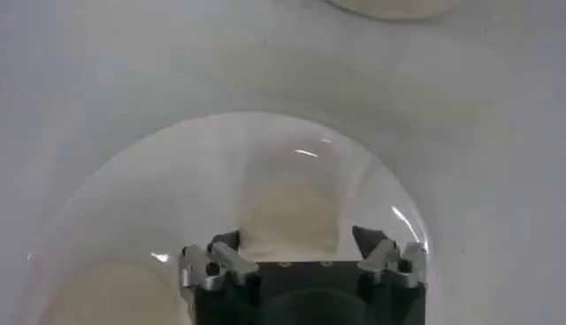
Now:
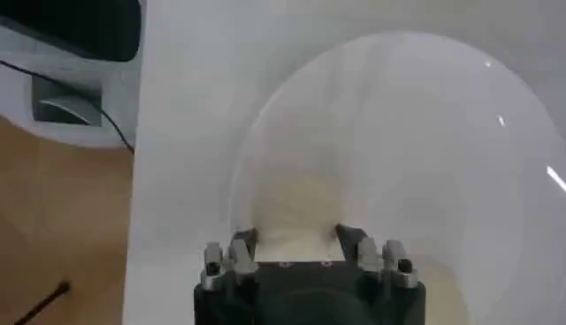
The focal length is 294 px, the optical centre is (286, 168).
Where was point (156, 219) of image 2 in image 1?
out of view
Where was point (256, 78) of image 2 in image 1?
[93, 139]
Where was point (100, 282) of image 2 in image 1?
out of view
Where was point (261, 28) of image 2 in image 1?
[106, 79]
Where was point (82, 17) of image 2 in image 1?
out of view
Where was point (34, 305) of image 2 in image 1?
out of view
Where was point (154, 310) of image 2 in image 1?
out of view
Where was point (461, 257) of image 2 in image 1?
out of view
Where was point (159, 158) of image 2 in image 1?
out of view
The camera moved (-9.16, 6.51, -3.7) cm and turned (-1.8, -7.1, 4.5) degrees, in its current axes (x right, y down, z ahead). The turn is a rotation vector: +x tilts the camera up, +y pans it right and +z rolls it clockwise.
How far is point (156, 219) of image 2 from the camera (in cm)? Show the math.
In image 1: out of view, so can't triangulate
Depth ≈ 26.3 cm
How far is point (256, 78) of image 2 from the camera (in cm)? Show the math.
In image 1: (93, 139)
Lens distortion: small
Corrected for the turn = (93, 139) rotated by (1.8, 7.1, -4.5) degrees = (139, 145)
Parallax in x = 139 − 256 = -117 px
Pixels from centre = 139 − 286 = -147 px
Depth = (focal length × move right − pixels from centre × move ahead) ÷ parallax = (294 × (-9.16) − (-147) × (-3.7)) ÷ (-117) = (-2693.04 − 543.9) ÷ (-117) = -3236.94 ÷ (-117) = 27.7 cm
